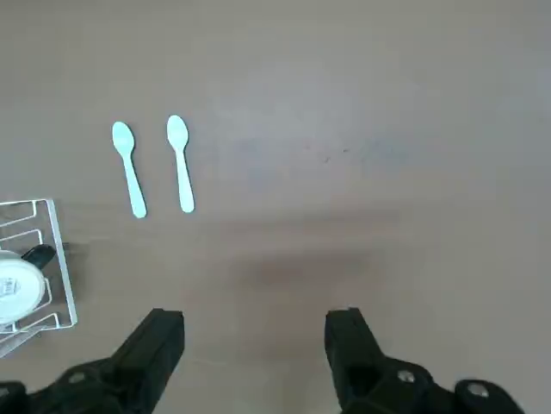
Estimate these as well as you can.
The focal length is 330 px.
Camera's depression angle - 82 deg
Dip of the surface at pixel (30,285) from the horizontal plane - 30 deg
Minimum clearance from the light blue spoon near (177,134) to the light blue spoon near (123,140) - 2in
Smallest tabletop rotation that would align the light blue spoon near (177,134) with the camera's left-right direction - 87 deg
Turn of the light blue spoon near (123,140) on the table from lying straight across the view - 84 deg
